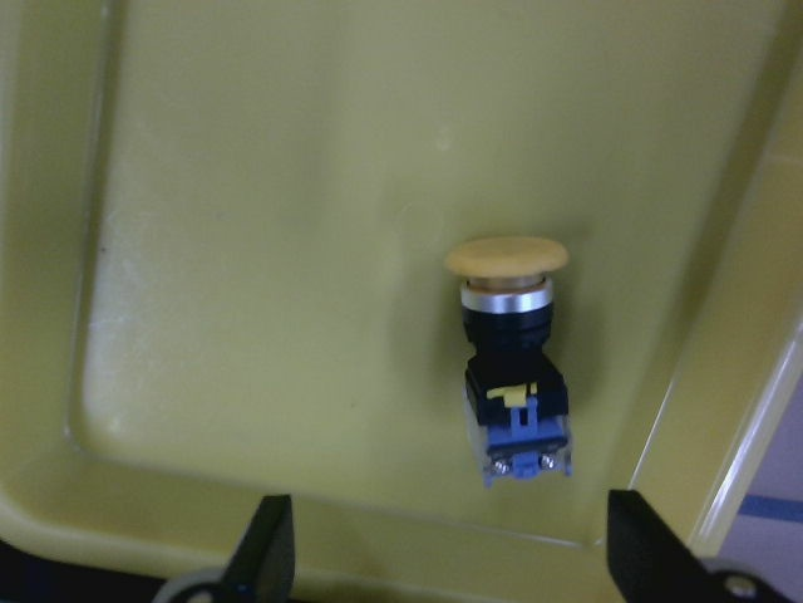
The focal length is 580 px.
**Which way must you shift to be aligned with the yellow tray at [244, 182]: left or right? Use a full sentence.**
Compared with the jaws, the yellow tray at [244, 182] is off to the left.

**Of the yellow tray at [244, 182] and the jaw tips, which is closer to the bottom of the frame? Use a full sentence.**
The jaw tips are closer to the bottom edge than the yellow tray at [244, 182].

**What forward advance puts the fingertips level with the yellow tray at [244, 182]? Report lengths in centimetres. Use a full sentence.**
Along where the gripper points, the separation between its tips and the yellow tray at [244, 182] is 4.3 centimetres.

